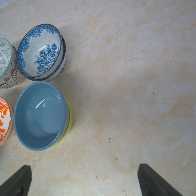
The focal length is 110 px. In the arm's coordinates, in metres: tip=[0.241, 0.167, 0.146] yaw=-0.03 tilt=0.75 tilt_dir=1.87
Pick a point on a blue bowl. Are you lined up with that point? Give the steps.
Blue bowl: at (42, 115)
Where the gripper would land if lowered vertically: (103, 144)
Gap right in the image ≈ -0.127 m
Gap up in the image ≈ 0.055 m
Image right, in the arm's axes = (cos(yaw), sin(yaw)) = (cos(-0.03), sin(-0.03)) = (1.000, -0.030)
Image up, in the arm's axes = (-sin(yaw), cos(yaw)) = (0.030, 1.000)
Move = gap right · image right + gap up · image up = -0.127 · (1.000, -0.030) + 0.055 · (0.030, 1.000) = (-0.125, 0.059) m
Goal = tip + move = (0.241, 0.167) + (-0.125, 0.059) = (0.116, 0.226) m
Distance to move = √((-0.125)² + 0.059²) = 0.138 m
Lined up (within 0.02 m)? 0.138 ≥ 0.02, so no
